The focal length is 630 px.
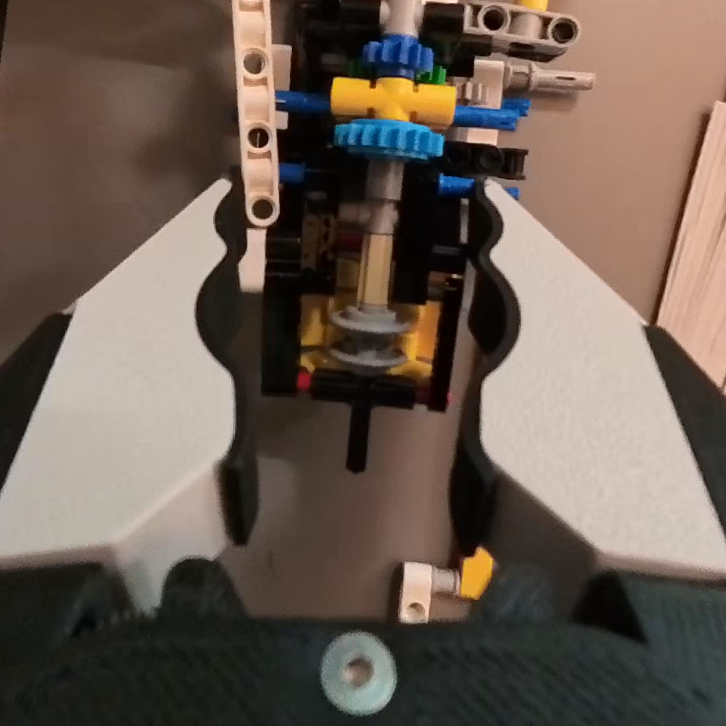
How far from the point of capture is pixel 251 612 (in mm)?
204

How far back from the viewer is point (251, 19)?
4.70 inches

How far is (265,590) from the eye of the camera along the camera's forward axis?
0.203m

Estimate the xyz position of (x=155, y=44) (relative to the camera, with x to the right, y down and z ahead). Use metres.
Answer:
(-0.058, -0.089, 0.162)

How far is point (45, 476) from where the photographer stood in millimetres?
73

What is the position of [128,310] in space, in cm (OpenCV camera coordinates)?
(-3.4, -0.9, 9.2)

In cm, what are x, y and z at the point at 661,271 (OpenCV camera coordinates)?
(8.5, -2.8, 17.8)

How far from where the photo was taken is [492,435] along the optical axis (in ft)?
0.254

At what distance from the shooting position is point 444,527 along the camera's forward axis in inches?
7.79

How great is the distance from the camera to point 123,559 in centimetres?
6.7

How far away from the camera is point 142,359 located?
0.085 metres

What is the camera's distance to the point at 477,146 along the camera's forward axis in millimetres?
135
